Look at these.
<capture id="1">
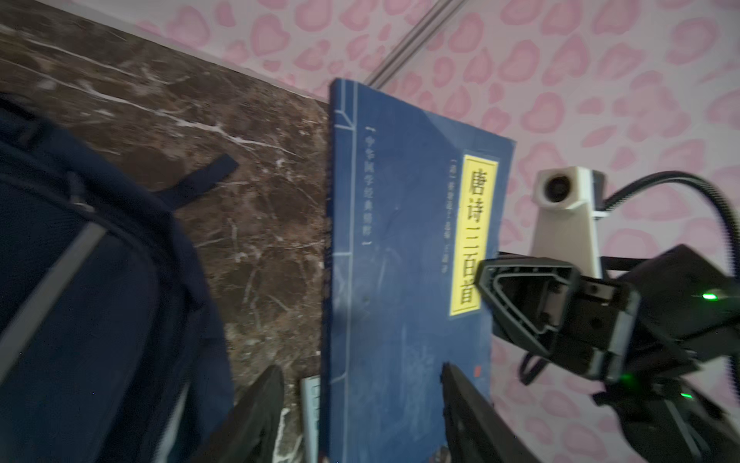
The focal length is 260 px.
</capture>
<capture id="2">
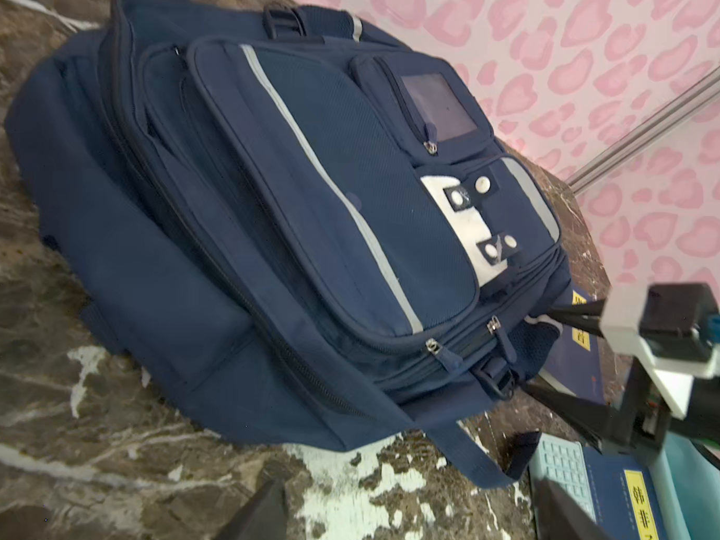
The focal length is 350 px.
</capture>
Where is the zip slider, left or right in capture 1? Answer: Left.
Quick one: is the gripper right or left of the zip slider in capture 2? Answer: Left.
